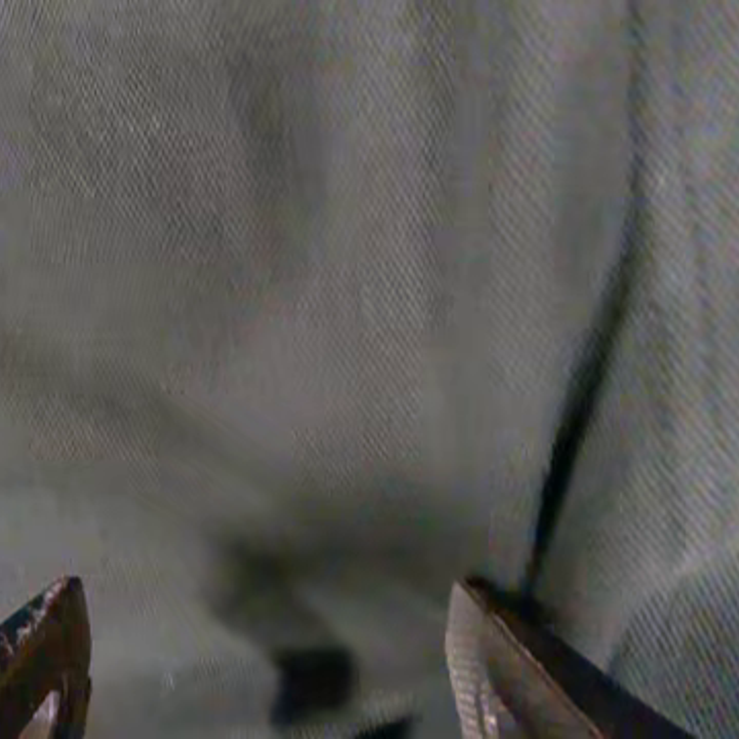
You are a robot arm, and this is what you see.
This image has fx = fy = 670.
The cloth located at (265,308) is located 44 mm from the end effector's fingertips.
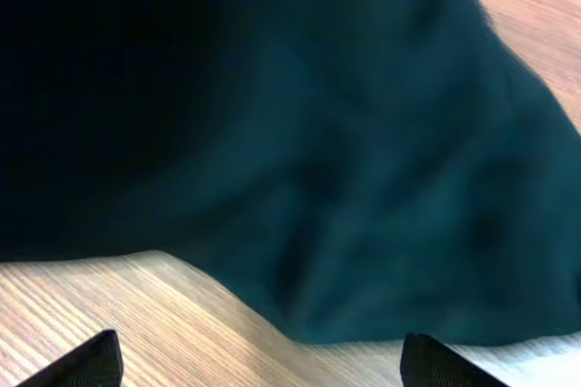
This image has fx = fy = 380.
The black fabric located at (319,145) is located 123 mm from the end effector's fingertips.
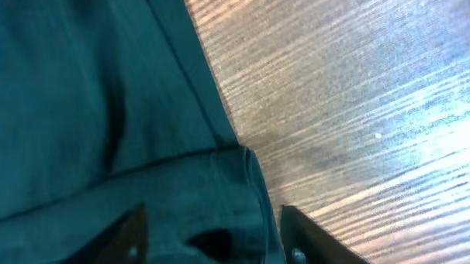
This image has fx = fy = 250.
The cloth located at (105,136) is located 101 mm from the end effector's fingertips.
